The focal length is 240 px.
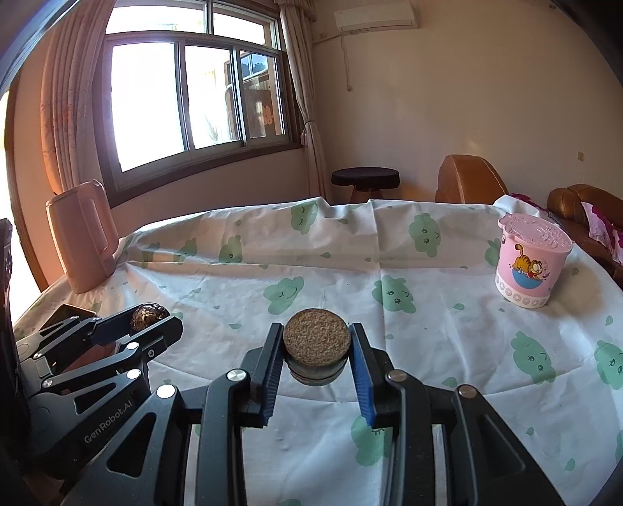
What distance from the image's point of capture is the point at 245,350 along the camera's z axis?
0.663 feet

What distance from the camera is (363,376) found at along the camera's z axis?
83 mm

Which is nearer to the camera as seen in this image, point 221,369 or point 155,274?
point 221,369

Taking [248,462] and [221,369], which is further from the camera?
[221,369]

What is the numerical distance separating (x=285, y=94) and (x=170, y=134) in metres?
1.228

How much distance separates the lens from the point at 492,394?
0.126 m

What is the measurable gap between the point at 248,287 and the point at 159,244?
24.8 centimetres

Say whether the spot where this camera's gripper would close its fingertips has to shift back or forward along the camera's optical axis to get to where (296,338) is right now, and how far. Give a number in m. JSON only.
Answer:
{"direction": "back", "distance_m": 0.025}

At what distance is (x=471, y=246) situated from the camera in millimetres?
278

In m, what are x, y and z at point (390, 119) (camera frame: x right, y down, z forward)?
(0.732, -1.424, 1.879)

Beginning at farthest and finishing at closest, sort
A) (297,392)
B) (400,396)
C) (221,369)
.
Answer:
(221,369)
(297,392)
(400,396)

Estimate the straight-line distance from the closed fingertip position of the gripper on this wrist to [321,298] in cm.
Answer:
12.7

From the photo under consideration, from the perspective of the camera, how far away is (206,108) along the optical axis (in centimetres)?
127.0

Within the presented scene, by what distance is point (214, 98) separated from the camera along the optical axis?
1.299m

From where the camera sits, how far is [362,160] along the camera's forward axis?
87.09 inches

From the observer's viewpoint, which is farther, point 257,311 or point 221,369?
point 257,311

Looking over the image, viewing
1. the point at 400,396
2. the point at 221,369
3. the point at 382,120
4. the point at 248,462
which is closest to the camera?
the point at 400,396

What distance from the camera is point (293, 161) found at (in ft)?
6.817

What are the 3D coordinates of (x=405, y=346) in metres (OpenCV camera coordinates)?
(0.078, 0.066, 0.185)

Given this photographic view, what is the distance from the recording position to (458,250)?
28.0 centimetres

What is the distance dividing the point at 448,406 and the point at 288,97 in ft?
8.029

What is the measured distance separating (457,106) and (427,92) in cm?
30.1

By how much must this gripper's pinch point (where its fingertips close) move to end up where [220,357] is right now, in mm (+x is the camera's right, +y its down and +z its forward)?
(-87, 46, 67)

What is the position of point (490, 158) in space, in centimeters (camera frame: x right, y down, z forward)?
(163.4, -101.5, 158.7)

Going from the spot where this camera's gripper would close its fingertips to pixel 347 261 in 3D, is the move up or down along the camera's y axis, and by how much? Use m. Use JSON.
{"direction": "up", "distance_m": 0.045}

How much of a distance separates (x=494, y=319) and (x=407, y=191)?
2255mm

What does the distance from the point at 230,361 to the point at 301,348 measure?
124 mm
